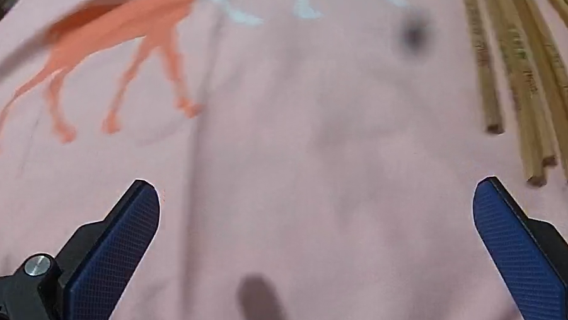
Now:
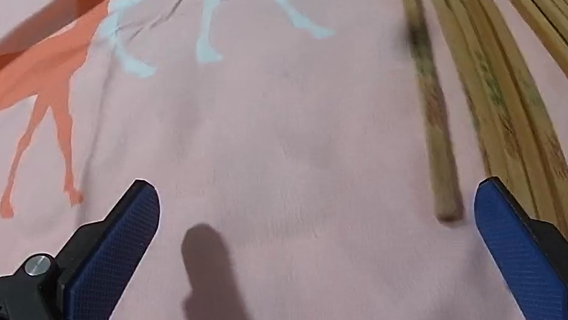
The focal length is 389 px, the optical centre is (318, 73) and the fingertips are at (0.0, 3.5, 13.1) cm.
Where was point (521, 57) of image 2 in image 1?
[549, 32]
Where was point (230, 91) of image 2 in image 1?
[329, 39]
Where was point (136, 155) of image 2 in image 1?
[250, 83]
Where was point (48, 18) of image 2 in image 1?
out of view
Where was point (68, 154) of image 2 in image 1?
[181, 81]
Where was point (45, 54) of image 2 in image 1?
[147, 6]
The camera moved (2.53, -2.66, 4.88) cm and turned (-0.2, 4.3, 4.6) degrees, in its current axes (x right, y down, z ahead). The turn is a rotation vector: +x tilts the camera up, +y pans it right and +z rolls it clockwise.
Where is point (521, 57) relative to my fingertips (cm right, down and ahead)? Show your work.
Same point in image 1: (549, 32)
Lens distortion: too large to triangulate
Depth by eye ≈ 14.3 cm
Right of the camera ≈ 8.3 cm
Down from the camera ≈ -0.7 cm
Offset = (right, down, depth) − fingertips = (8.3, -0.7, 14.3) − (0.0, 3.5, 13.1) = (8.3, -4.2, 1.2) cm
Is that point where the fingertips would close? no
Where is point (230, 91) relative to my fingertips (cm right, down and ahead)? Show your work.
Same point in image 1: (329, 39)
Lens distortion: small
With the camera's turn undone = (329, 39) rotated by (0.2, -4.3, -4.6) degrees = (297, 38)
Shift in x = 297 − 230 = 67 px
Pixels from centre = 297 − 318 = -21 px
Depth = (focal length × move right − pixels from centre × move ahead) ÷ shift = (389 × 2.53 − (-21) × 4.88) ÷ 67 = (984.17 − (-102.48)) ÷ 67 = 1086.65 ÷ 67 = 16.2 cm
Right of the camera = (x − centre x) × depth ÷ focal length = (230 − 318) × 16.2 ÷ 389 = -3.7 cm
Down from the camera = (y − centre y) × depth ÷ focal length = (91 − 73) × 16.2 ÷ 389 = 0.7 cm
Offset = (right, down, depth) − fingertips = (-3.7, 0.7, 16.2) − (0.0, 3.5, 13.1) = (-3.7, -2.8, 3.1) cm
Is that point where the fingertips would close? no
